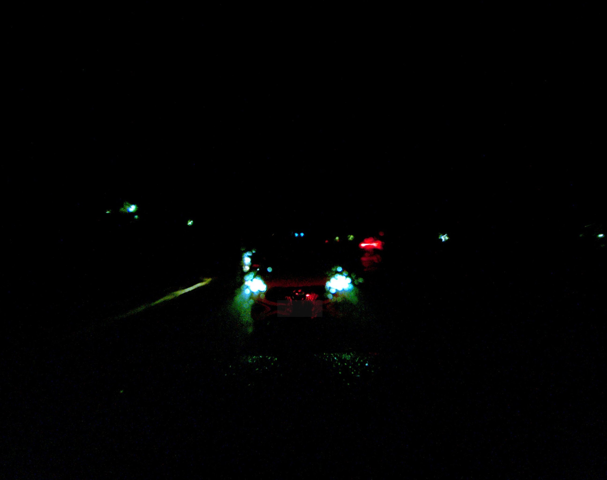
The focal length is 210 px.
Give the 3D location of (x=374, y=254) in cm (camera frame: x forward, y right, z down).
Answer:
(2209, 721, 125)

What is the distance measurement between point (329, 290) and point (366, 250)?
16802 millimetres

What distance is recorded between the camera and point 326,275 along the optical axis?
3.90m

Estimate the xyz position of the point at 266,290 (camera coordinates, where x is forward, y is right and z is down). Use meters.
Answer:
(3.43, -0.62, 0.78)

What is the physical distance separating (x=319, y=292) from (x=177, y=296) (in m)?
5.30

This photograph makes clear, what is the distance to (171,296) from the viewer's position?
6410mm

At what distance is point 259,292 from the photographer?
3439 millimetres

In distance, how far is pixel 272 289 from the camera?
11.2 feet

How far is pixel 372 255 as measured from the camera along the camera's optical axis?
62.4 ft

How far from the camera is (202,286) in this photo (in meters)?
8.11

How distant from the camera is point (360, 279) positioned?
343 inches

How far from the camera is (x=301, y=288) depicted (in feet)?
11.2

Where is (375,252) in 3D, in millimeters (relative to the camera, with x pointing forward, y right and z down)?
(18968, 6289, 886)

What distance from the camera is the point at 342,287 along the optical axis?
11.9 feet
